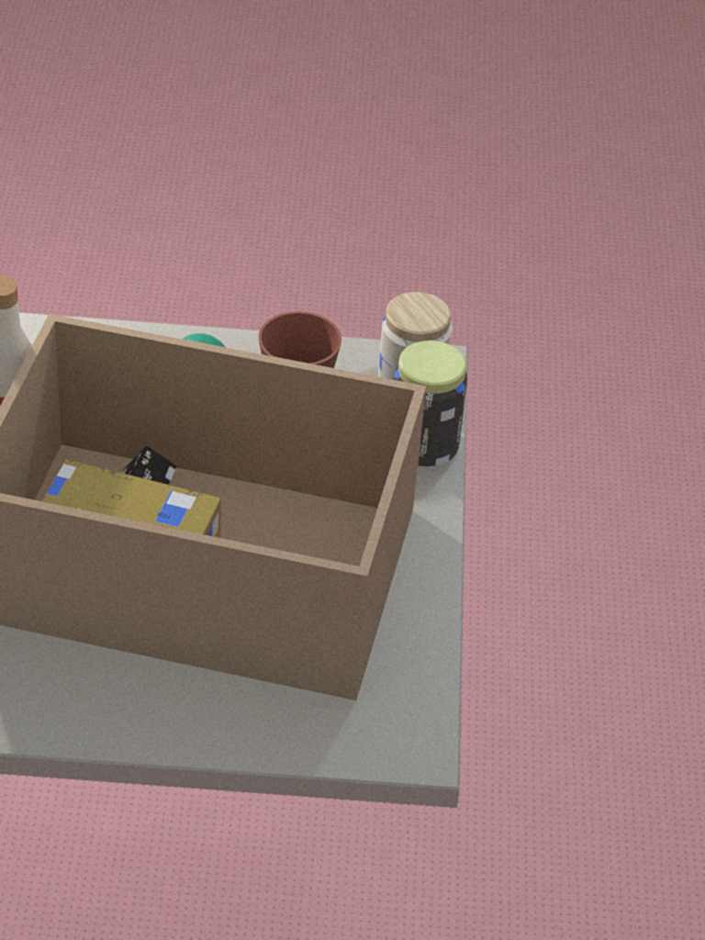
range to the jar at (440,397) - 2.17 m
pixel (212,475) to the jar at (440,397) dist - 0.25 m
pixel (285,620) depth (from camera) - 1.96 m
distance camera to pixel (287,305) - 3.64 m
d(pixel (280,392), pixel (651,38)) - 2.42 m
